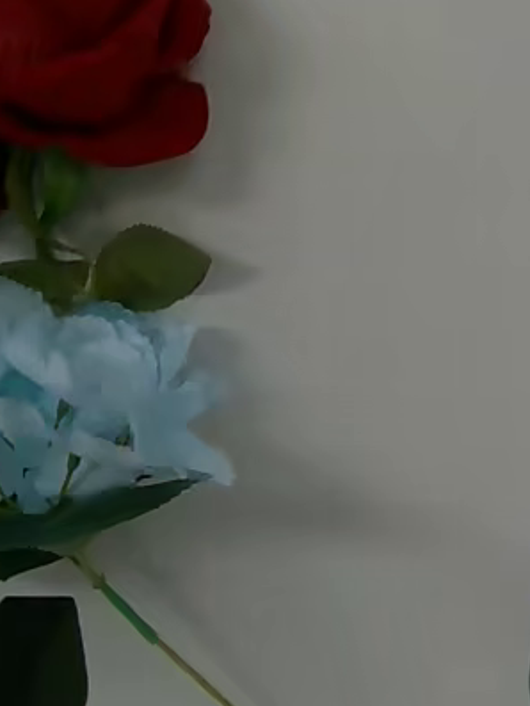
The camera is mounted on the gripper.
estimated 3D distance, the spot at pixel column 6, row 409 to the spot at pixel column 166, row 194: 0.093 m.
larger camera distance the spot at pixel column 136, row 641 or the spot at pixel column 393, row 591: The spot at pixel column 136, row 641.
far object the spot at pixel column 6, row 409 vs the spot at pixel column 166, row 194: The spot at pixel column 166, row 194.
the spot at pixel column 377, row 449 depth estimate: 0.250 m.
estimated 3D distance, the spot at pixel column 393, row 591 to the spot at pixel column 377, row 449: 0.055 m.
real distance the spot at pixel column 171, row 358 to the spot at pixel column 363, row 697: 0.155 m.
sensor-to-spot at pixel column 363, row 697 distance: 0.283 m.
